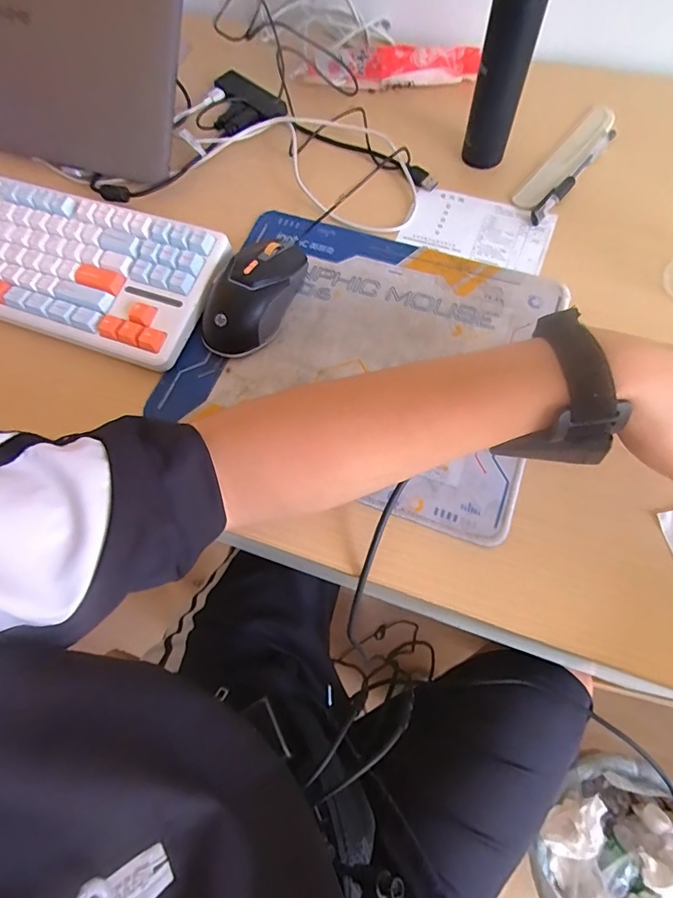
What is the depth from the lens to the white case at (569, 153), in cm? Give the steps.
Opposite edges: (613, 112), (522, 210)
Physical size across the line of sight ≈ 13.0 cm
Size in pixels = √((613 − 522)² + (210 − 112)²) = 134 px
Focal length ≈ 450 px
Depth = focal length × physical size ÷ size in pixels = 450 × 13.0 ÷ 134 = 43.7 cm
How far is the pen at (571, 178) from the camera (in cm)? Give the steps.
Opposite edges: (616, 132), (531, 222)
Physical size across the line of sight ≈ 11.9 cm
Size in pixels = √((616 − 531)² + (222 − 132)²) = 124 px
Depth = focal length × physical size ÷ size in pixels = 450 × 11.9 ÷ 124 = 43.2 cm
